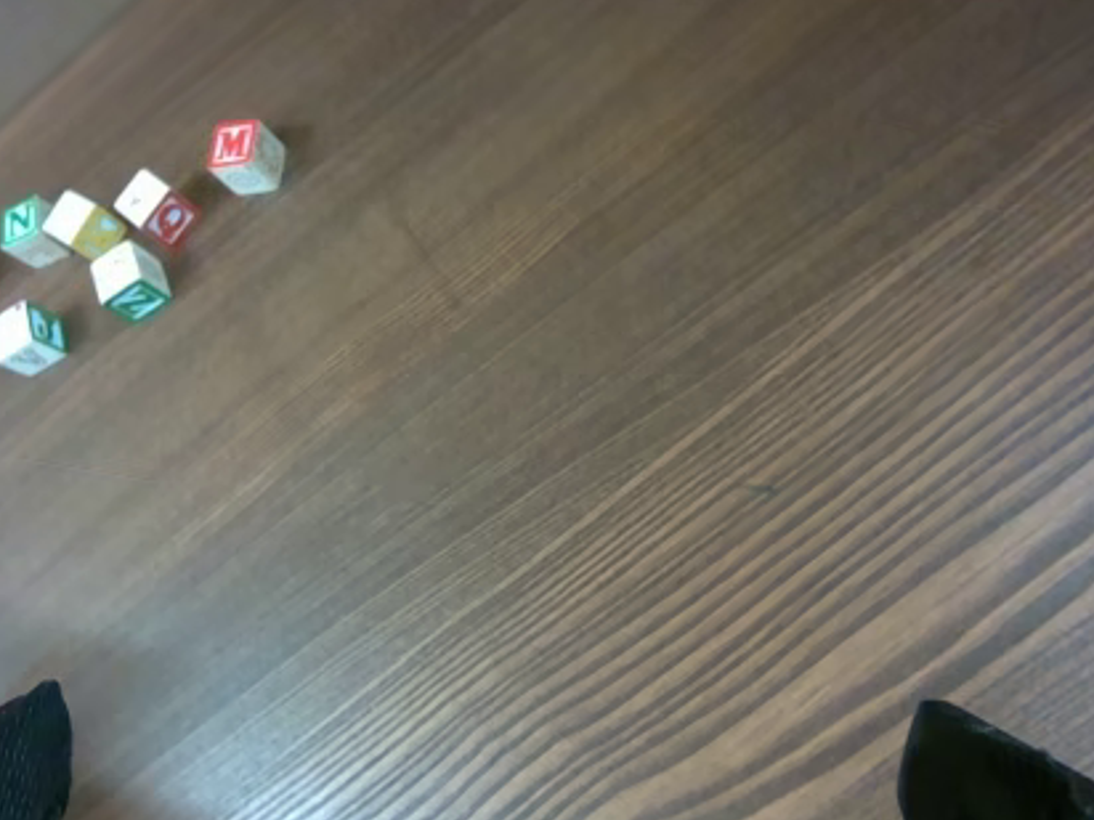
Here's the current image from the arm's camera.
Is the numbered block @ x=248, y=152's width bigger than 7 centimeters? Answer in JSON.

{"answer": false}

